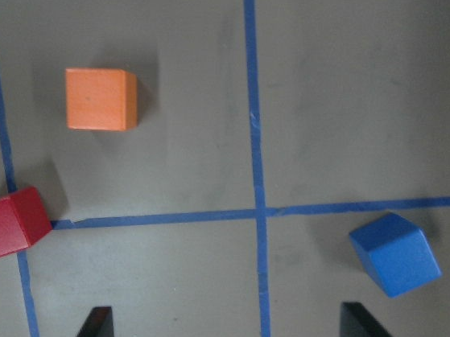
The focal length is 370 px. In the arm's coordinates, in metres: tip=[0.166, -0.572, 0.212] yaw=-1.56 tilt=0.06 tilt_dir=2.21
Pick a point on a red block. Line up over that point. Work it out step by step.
Red block: pixel (6, 225)
Spot straight below the gripper: (219, 209)
Error right in the picture ≈ -0.188 m
Error up in the picture ≈ -0.002 m
Picture right, in the arm's axes = (cos(yaw), sin(yaw)) = (cos(-1.56), sin(-1.56)) = (0.011, -1.000)
Picture up, in the arm's axes = (-sin(yaw), cos(yaw)) = (1.000, 0.011)
Move = error right × picture right + error up × picture up = -0.188 × (0.011, -1.000) + (-0.002) × (1.000, 0.011) = (-0.004, 0.188) m
Goal = tip + move = (0.166, -0.572) + (-0.004, 0.188) = (0.162, -0.384) m
Length of the move = √((-0.004)² + 0.188²) = 0.188 m
Already lined up (within 0.02 m)? 0.188 ≥ 0.02, so no
